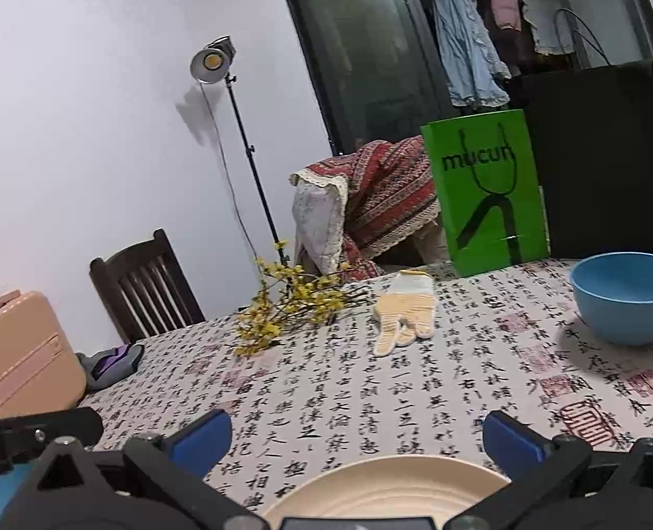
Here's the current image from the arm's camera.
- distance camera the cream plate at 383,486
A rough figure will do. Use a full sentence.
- The depth at the cream plate at 383,486 is 0.2 meters.
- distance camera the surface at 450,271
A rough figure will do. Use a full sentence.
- The depth at the surface at 450,271 is 0.7 meters.
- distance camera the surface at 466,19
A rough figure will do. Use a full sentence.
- The depth at the surface at 466,19 is 2.2 meters.
